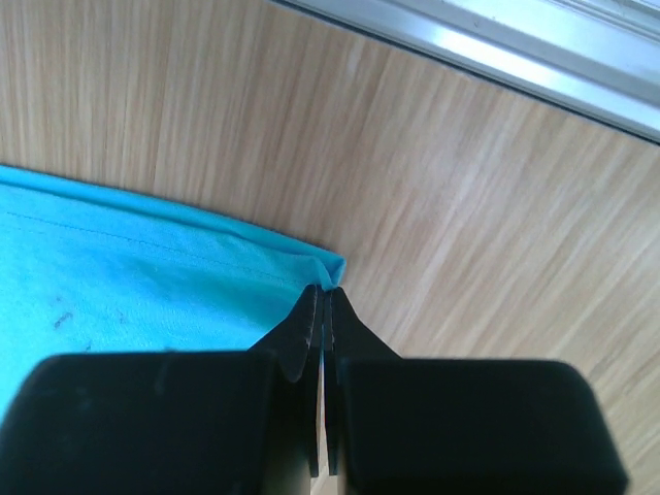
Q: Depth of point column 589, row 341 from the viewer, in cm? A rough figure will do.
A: Around 16 centimeters
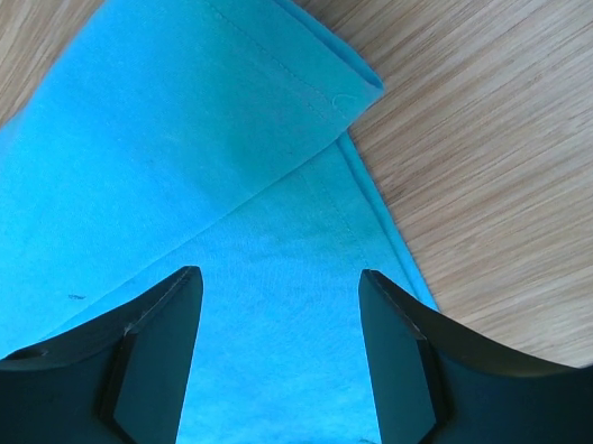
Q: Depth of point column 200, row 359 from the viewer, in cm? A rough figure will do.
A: Around 23 centimeters
